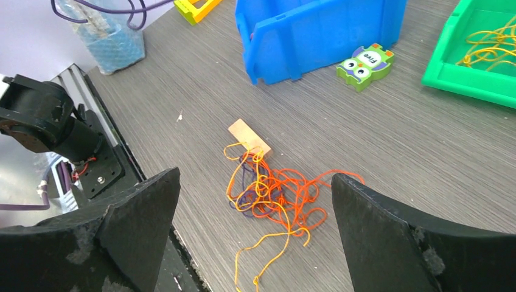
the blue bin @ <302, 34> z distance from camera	34.5 centimeters
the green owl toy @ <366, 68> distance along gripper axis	23.1 centimeters
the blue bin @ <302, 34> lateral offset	5.8 centimeters right
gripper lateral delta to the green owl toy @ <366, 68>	15.0 centimeters right
